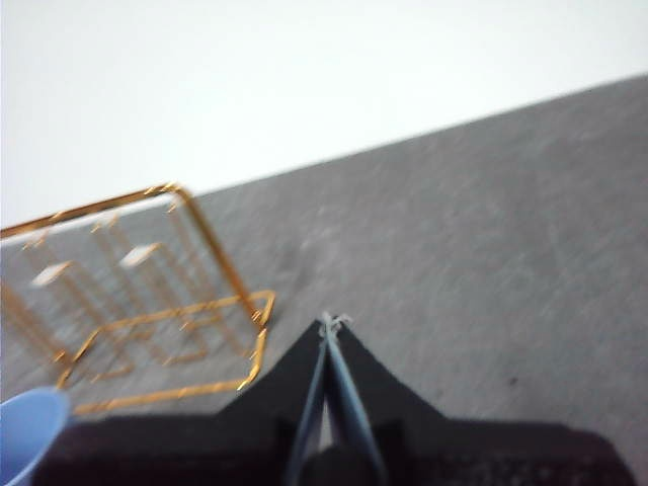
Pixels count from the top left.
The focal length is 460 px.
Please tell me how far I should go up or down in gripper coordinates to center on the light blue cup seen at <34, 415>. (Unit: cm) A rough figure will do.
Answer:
The up/down move of the end effector in its own frame that lines it up with the light blue cup seen at <34, 415> is 15 cm down.
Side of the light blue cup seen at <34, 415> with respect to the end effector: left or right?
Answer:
In this image, the light blue cup seen at <34, 415> sits on the gripper's left.
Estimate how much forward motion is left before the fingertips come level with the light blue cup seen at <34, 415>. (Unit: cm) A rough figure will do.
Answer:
Along the gripper's pointing direction, the light blue cup seen at <34, 415> lies ahead of the fingertips by 14 cm.
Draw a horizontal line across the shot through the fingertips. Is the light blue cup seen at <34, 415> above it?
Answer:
No.
